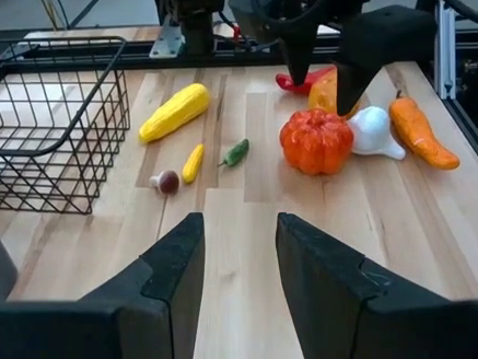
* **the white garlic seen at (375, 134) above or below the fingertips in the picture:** above
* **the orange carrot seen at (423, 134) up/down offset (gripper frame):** down: 49 millimetres
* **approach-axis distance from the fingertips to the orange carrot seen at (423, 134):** 297 millimetres
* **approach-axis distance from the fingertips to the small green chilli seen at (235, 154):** 316 millimetres
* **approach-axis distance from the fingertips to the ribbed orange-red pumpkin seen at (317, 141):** 271 millimetres
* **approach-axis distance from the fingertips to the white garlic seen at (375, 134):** 294 millimetres
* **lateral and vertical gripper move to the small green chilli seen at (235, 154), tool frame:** right: 21 millimetres, then down: 81 millimetres
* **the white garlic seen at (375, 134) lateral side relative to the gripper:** right
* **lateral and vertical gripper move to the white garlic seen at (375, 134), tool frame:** right: 179 millimetres, then down: 48 millimetres
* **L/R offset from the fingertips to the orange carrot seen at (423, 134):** right: 236 millimetres
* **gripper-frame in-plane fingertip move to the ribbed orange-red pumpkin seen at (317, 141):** right: 106 millimetres, then down: 51 millimetres
